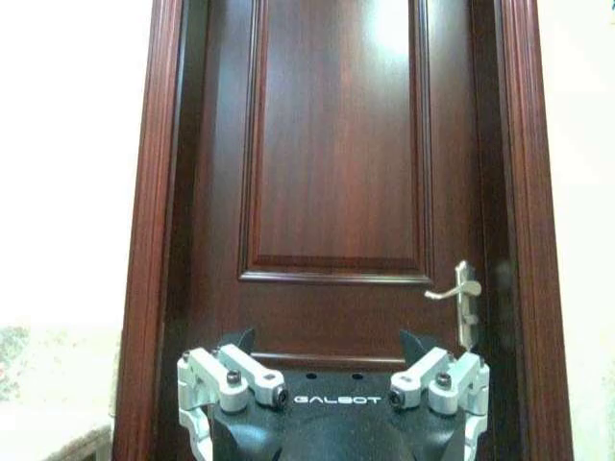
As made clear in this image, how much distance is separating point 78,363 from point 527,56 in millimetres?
1003

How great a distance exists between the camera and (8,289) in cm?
62.6

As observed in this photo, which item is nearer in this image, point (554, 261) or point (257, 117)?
point (554, 261)

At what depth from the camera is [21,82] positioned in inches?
27.53

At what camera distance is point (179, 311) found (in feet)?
2.20

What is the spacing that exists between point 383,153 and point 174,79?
0.49 metres

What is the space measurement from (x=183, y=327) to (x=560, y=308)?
745 mm

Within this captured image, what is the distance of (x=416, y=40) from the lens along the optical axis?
0.78 m

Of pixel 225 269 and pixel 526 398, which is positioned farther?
pixel 225 269

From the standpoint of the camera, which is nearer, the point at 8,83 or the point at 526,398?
the point at 526,398

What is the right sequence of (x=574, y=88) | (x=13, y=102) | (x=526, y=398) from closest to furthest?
(x=526, y=398) → (x=574, y=88) → (x=13, y=102)

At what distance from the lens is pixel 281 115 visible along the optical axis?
767mm

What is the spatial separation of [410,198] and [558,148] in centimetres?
29.0

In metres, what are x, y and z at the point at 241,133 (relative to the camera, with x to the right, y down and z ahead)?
(-0.172, -0.186, 0.763)

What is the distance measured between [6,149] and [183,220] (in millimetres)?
397

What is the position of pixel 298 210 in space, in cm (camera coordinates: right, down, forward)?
(-3.2, -4.3, 73.2)

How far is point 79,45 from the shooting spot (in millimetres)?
712

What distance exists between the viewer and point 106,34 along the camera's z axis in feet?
2.34

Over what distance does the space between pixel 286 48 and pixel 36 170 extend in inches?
23.65

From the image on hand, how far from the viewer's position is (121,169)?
667mm

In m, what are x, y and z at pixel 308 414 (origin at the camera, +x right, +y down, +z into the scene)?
(-0.001, 0.051, 0.117)

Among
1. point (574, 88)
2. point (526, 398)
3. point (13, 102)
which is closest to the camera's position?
point (526, 398)

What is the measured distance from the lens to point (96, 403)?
0.58 meters
